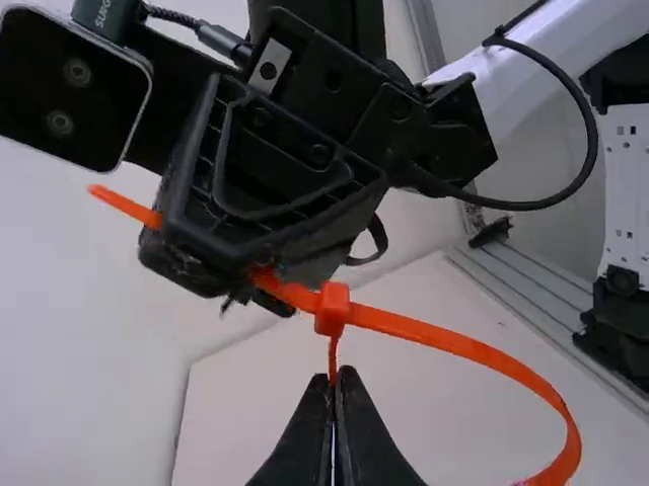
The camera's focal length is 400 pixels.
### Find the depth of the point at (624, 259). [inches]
16.0 inches

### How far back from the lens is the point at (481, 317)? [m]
0.739 metres

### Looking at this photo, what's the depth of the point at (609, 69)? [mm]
342 millimetres

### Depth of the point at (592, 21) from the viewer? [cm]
27.1 centimetres

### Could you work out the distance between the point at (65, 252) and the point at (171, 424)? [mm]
387 millimetres

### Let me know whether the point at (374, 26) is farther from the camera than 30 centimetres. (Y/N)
N

